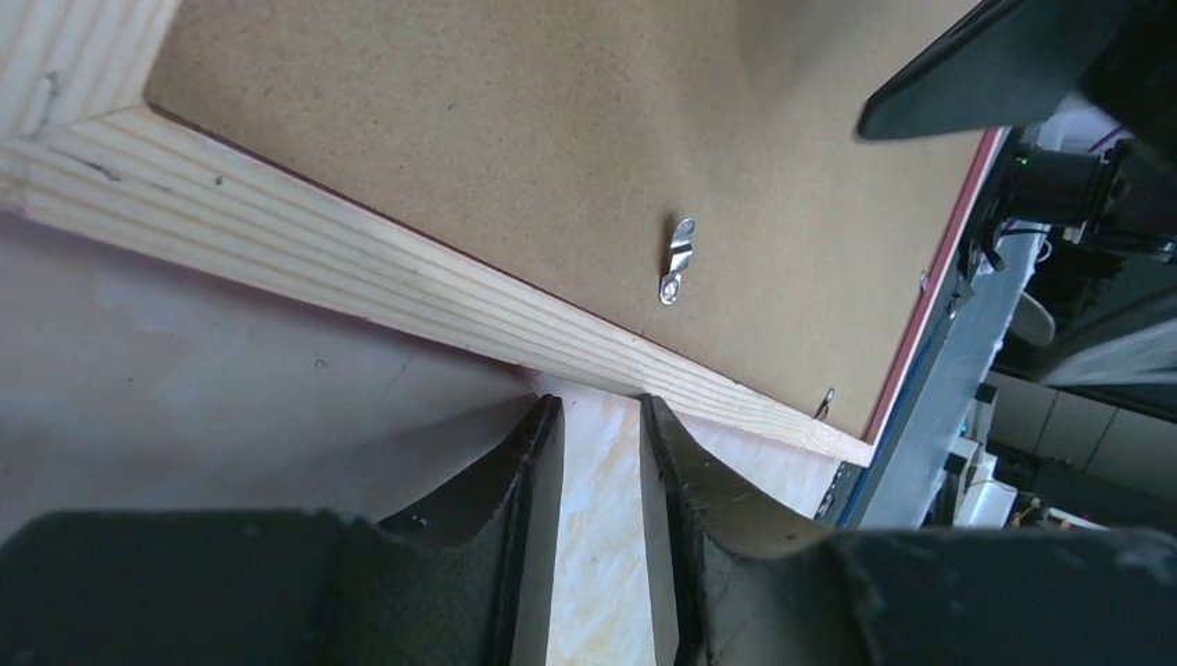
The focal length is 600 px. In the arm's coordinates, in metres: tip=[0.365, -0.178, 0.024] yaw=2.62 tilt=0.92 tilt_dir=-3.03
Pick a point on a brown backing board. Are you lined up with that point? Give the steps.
Brown backing board: at (529, 124)
Going straight down, the gripper lands at: (565, 395)
Offset right in the picture ≈ -0.022 m
Offset up in the picture ≈ 0.068 m
Picture right, in the arm's axes = (cos(yaw), sin(yaw)) = (cos(2.62), sin(2.62)) = (-0.867, 0.498)
Picture up, in the arm's axes = (-sin(yaw), cos(yaw)) = (-0.498, -0.867)
Move = offset right · picture right + offset up · picture up = -0.022 · (-0.867, 0.498) + 0.068 · (-0.498, -0.867) = (-0.015, -0.070) m
Goal = tip + move = (0.365, -0.178) + (-0.015, -0.070) = (0.350, -0.248) m
Length of the move = √((-0.015)² + (-0.070)²) = 0.072 m
Lined up (within 0.02 m)? 0.072 ≥ 0.02, so no
